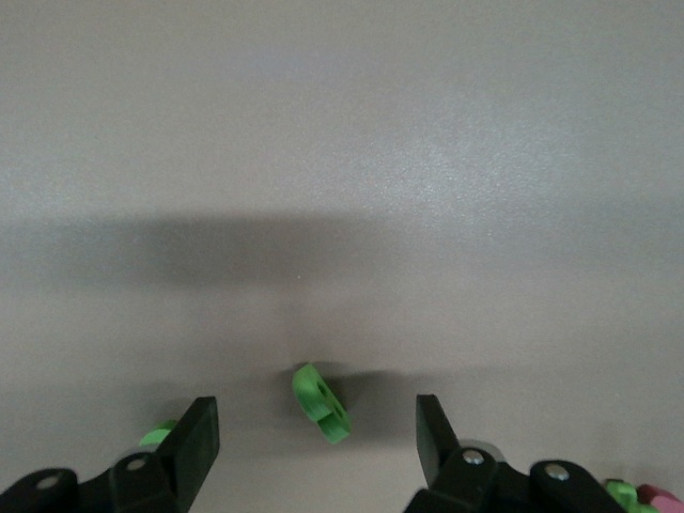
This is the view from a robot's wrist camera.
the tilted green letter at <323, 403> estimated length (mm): 33
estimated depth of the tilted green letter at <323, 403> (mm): 163
